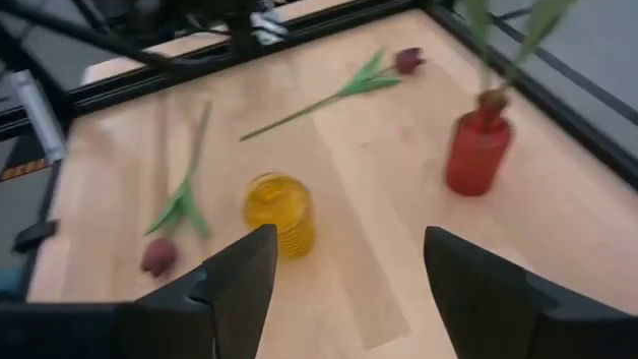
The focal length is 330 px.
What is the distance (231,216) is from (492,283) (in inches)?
15.63

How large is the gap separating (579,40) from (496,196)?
6.737 feet

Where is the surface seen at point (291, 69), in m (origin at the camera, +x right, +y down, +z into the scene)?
(-0.052, -0.204, 0.613)

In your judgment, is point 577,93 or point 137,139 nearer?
point 137,139

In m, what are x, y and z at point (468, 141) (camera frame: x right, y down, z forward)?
(0.155, -0.039, 0.337)

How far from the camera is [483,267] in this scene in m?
0.074

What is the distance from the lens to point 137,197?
482 mm

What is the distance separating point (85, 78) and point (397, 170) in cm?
69.7

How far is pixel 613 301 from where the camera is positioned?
303 millimetres

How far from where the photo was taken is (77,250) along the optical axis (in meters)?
0.442

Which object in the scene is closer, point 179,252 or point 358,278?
point 358,278

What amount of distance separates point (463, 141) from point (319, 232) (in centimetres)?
19.2

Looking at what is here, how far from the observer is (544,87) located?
0.457 meters

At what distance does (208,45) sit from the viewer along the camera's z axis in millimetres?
710

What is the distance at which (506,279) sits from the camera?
6.9 centimetres

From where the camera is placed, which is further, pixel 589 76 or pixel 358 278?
pixel 589 76

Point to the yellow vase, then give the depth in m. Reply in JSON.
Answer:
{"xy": [280, 216], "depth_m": 0.318}

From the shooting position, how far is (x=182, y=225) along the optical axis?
0.439 metres
